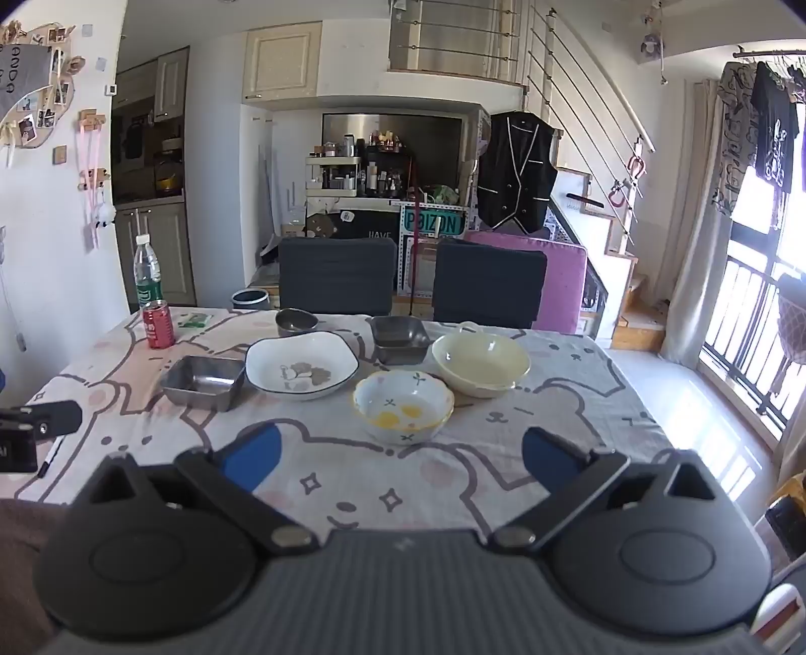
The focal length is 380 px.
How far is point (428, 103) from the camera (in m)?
1.92
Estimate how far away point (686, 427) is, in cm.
168.5
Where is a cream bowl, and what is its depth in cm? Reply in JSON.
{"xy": [480, 365], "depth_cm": 67.0}
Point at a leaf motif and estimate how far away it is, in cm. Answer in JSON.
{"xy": [300, 369], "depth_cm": 64.1}
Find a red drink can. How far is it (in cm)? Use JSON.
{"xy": [157, 324], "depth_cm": 64.8}
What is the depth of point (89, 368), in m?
0.59
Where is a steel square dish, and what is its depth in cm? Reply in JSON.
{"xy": [204, 383], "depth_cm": 59.5}
